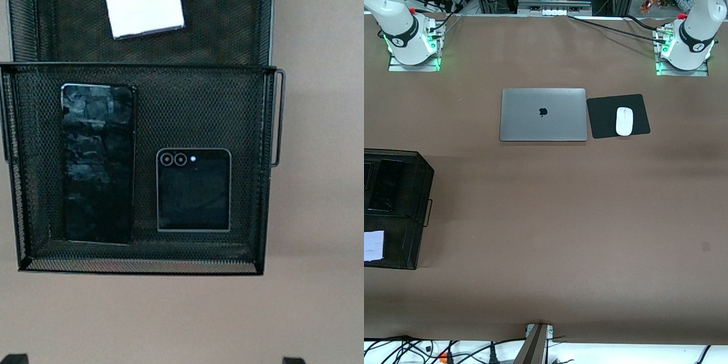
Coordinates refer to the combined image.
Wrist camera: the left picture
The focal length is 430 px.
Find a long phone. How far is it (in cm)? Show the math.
Location: (97, 162)
Edge pixels: (97, 85), (97, 241)
Apparent size = 241 - 85 = 156 px
Real size ≈ 15.2 cm
Depth = focal length * real size / apparent size = 430 * 15.2 / 156 = 41.9 cm
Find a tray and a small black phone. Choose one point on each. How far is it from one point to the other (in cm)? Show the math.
Tray: at (142, 265), depth ≈ 43.7 cm
Small black phone: at (193, 190), depth ≈ 42.1 cm
Gap across the image ≈ 9.1 cm
Depth gap = 43.7 - 42.1 = 1.6 cm
Straight-line distance = sqrt(gap across the image^2 + depth gap^2) = sqrt(9.1^2 + 1.6^2) = 9.2 cm
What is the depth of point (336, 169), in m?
0.555
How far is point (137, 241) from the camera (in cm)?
44.4
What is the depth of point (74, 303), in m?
0.605
